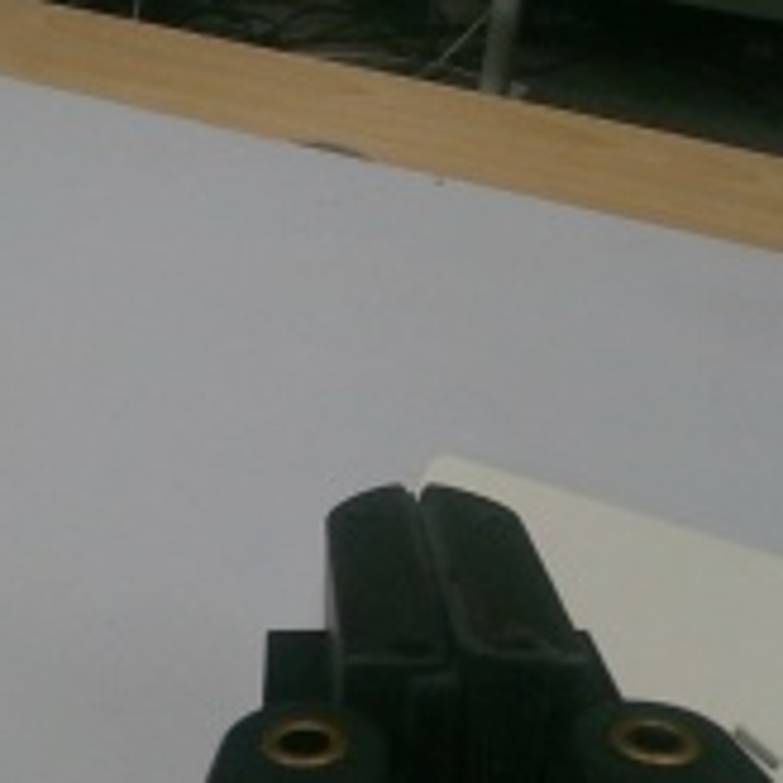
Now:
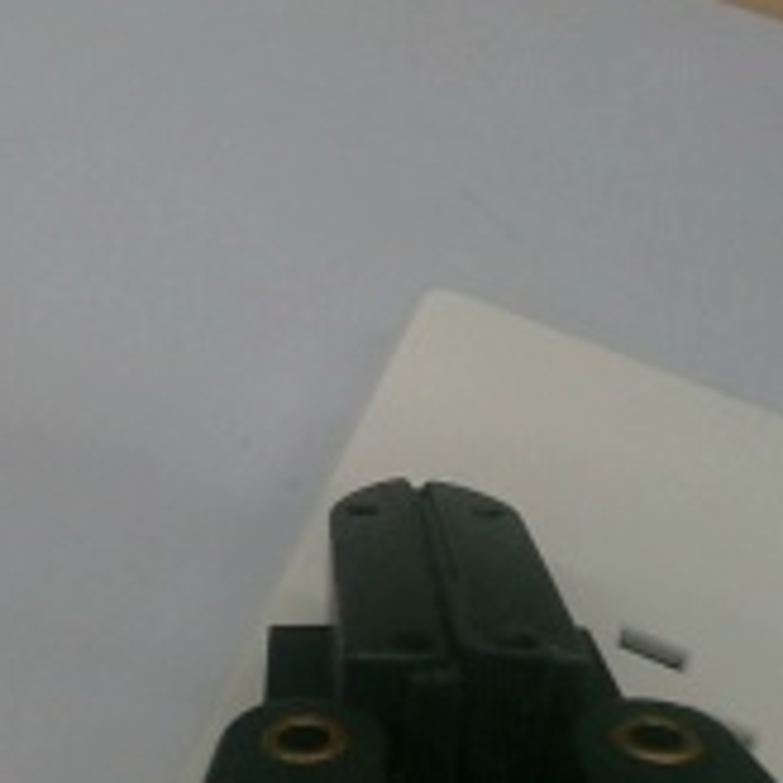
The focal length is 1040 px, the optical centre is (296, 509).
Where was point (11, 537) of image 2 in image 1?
[133, 648]
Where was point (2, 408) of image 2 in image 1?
[122, 557]
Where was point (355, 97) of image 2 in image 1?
[377, 318]
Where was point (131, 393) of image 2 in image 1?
[216, 543]
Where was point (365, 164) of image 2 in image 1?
[386, 367]
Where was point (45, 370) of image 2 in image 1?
[152, 529]
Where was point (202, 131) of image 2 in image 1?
[261, 350]
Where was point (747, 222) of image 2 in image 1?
[690, 393]
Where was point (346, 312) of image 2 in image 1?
[375, 477]
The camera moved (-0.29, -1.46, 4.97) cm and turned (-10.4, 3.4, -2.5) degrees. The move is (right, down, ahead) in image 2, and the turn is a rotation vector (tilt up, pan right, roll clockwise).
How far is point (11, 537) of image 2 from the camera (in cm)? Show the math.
Match in image 1: (133, 648)
Lens distortion: small
Without the rotation = (133, 648) rotated by (10.4, -3.4, 2.5) degrees = (69, 450)
Parallax in y = 450 - 537 = -87 px
Pixels from centre = 450 - 509 = -59 px
Depth = (focal length · move down - pixels from centre · move ahead) / parallax = (1040 · (-1.46) - (-59) · 4.97) / (-87) = (-1518.4 - (-293.23)) / (-87) = -1225.17 / (-87) = 14.1 cm
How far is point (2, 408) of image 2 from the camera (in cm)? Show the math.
Match in image 1: (122, 557)
Lens distortion: small
Without the rotation = (122, 557) rotated by (10.4, -3.4, 2.5) degrees = (58, 358)
Parallax in x = 58 - 2 = 56 px
Pixels from centre = 58 - 296 = -238 px
Depth = (focal length · move right - pixels from centre · move ahead) / parallax = (1040 · (-0.29) - (-238) · 4.97) / 56 = (-301.6 - (-1182.86)) / 56 = 881.26 / 56 = 15.7 cm
